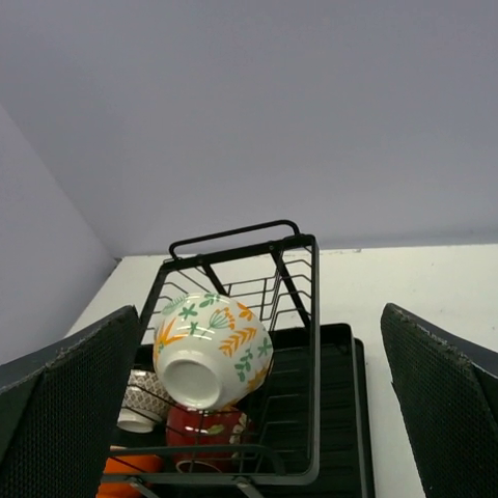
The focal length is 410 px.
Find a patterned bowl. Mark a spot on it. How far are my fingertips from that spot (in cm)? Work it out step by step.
Where the fingertips would meet: pixel (259, 304), depth ≈ 14.9 cm
Patterned bowl: pixel (212, 347), depth ≈ 33.8 cm
Ahead = object depth − fingertip depth = 33.8 − 14.9 = 18.9 cm
Right of the fingertips ≈ -4.1 cm
Down from the fingertips ≈ 5.8 cm
Total distance = √(ahead² + right² + down²) = √(18.9² + (-4.1)² + 5.8²) = 20.2 cm
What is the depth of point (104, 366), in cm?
11.5
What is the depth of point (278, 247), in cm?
48.1
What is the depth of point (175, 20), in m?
0.655
